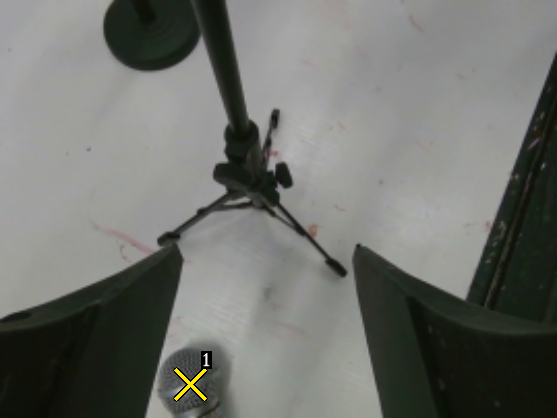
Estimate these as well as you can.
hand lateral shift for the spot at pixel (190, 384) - Left 6.4 cm.
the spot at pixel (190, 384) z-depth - 26.1 cm.
